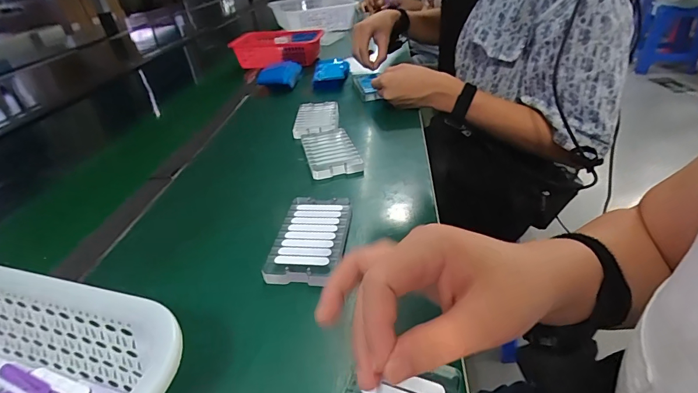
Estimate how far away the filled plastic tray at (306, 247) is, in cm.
38.2
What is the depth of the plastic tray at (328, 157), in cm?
53.8
